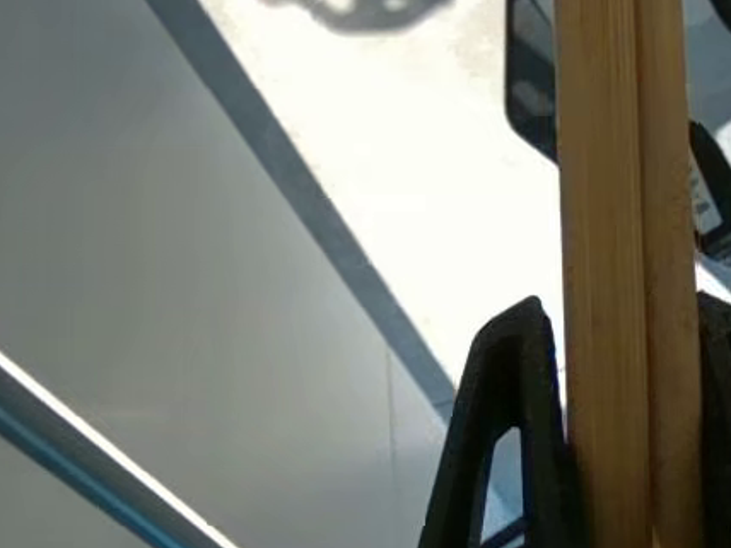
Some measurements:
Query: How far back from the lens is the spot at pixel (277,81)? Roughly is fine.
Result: 88 cm
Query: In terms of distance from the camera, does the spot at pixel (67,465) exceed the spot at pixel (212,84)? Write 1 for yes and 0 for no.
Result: 0
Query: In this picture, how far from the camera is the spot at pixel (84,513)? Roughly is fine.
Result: 50 cm
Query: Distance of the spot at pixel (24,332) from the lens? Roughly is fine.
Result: 51 cm
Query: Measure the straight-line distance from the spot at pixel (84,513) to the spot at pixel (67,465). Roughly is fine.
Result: 2 cm
